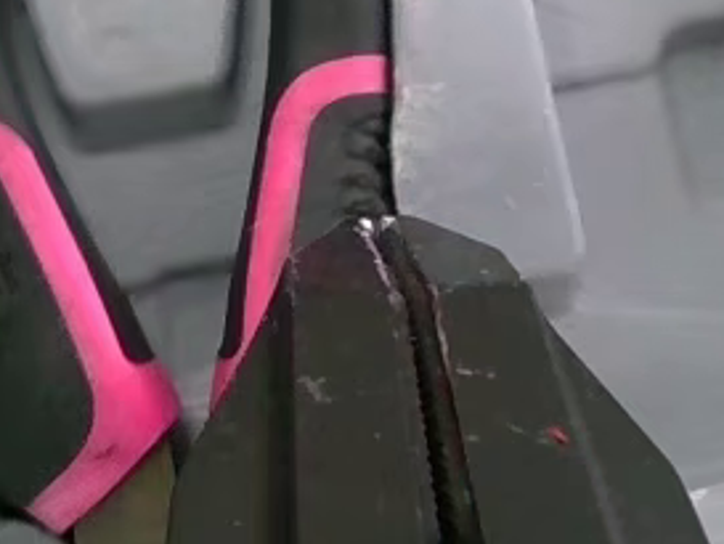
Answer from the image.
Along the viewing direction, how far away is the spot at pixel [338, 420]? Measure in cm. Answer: Its depth is about 6.6 centimetres.
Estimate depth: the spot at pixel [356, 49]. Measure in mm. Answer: About 109 millimetres.
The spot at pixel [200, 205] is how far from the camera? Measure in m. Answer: 0.115 metres from the camera.
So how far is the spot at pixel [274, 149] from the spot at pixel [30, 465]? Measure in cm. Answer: About 3.9 centimetres apart.
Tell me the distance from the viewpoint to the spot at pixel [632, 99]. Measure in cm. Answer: It's roughly 11.7 centimetres from the lens.
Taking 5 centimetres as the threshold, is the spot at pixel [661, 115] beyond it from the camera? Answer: yes
